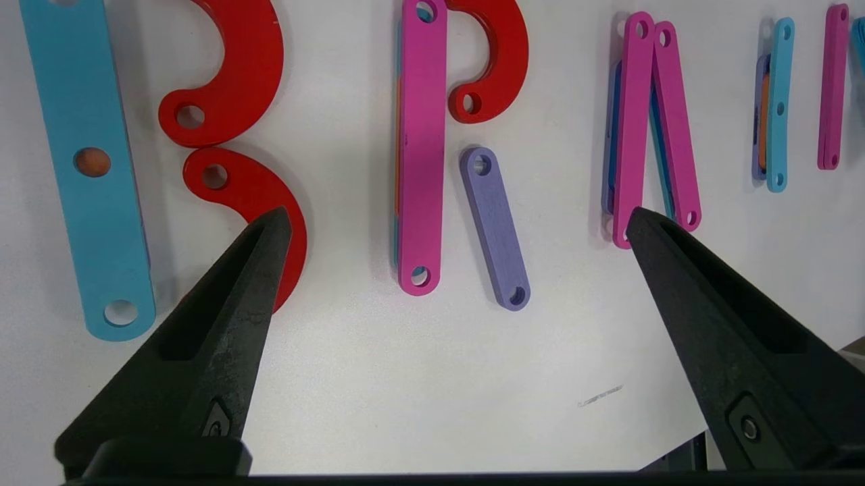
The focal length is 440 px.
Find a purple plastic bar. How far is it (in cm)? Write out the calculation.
Pixel: (478, 164)
Opposite edges: (474, 148), (518, 310)
Apparent span = √((518 − 474)² + (310 − 148)²) = 168 px
Real span ≈ 8.7 cm
Depth = focal length × real span / apparent span = 440 × 8.7 / 168 = 22.8 cm
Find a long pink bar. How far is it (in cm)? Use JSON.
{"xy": [668, 65], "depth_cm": 24.9}
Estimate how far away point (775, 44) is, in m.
0.298
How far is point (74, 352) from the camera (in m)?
0.152
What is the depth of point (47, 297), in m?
0.147
